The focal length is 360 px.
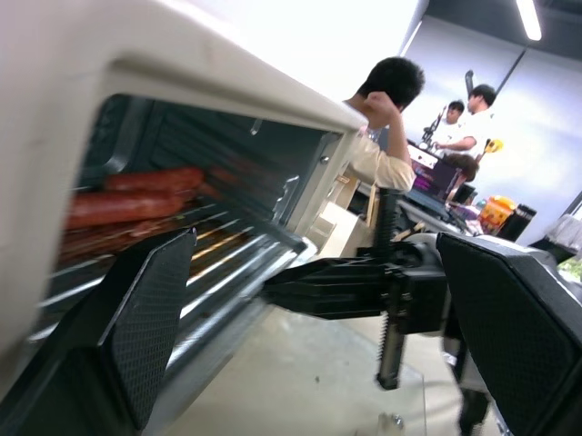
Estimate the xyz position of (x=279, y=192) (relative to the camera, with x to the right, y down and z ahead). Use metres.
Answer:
(-0.010, -0.025, 0.332)

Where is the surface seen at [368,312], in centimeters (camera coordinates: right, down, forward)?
(4.4, 5.2, 20.0)

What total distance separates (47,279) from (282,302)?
0.468 ft

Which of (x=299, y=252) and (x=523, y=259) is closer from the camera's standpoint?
(x=523, y=259)

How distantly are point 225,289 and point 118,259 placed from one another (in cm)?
15.8

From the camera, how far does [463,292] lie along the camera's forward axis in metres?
0.088

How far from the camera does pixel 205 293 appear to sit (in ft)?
0.709

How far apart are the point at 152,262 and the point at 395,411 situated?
28.6cm

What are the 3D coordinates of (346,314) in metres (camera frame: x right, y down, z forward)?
(0.031, 0.053, 0.198)

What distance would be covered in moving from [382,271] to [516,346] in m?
0.132

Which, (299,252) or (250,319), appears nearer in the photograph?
(250,319)

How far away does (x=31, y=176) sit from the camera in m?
0.065

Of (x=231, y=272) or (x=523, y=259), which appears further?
(x=231, y=272)

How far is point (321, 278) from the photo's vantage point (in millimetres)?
193

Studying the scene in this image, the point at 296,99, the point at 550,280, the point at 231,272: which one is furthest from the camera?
the point at 231,272

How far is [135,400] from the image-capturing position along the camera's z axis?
2.55 inches

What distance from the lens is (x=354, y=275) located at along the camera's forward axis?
0.643 ft

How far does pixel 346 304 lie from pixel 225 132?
20.3 cm

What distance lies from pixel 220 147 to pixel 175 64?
0.255m

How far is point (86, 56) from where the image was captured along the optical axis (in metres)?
0.062

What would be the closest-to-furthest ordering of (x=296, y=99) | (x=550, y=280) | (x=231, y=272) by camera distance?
1. (x=550, y=280)
2. (x=296, y=99)
3. (x=231, y=272)

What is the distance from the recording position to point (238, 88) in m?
0.111

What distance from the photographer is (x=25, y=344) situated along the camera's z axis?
0.075 metres
